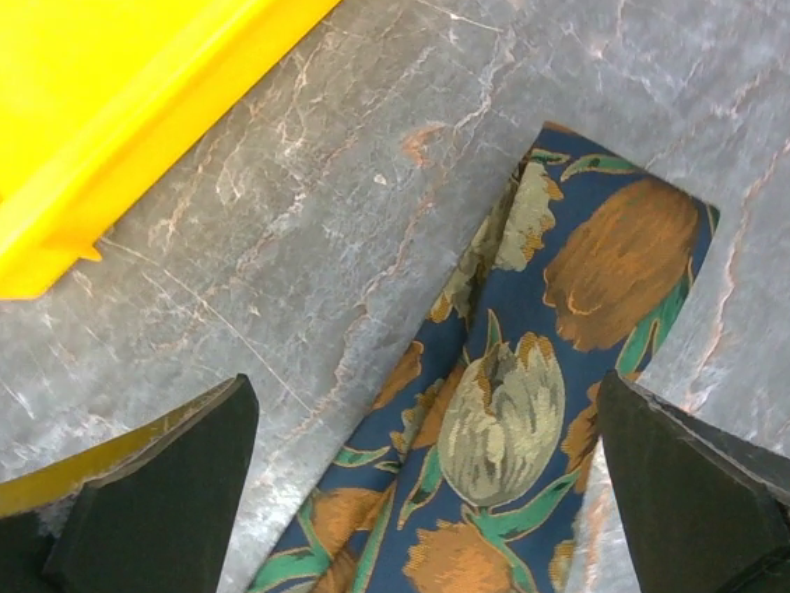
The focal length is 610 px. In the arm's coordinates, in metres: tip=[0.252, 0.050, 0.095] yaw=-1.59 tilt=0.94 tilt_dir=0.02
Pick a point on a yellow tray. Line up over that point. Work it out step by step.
Yellow tray: pixel (34, 93)
Going straight down, the gripper lands at: (439, 378)
Offset right in the image: about -0.166 m
Offset up in the image: about 0.116 m
Image right, in the arm's axes = (cos(yaw), sin(yaw)) = (cos(-1.59), sin(-1.59)) = (-0.019, -1.000)
Image up, in the arm's axes = (-sin(yaw), cos(yaw)) = (1.000, -0.019)
Move = offset right * image right + offset up * image up = -0.166 * (-0.019, -1.000) + 0.116 * (1.000, -0.019) = (0.119, 0.164) m
New position = tip + move = (0.252, 0.050) + (0.119, 0.164) = (0.371, 0.214) m
Length of the move = sqrt(0.119^2 + 0.164^2) = 0.203 m
Lined up before the move (within 0.02 m)? 0.203 >= 0.02, so no
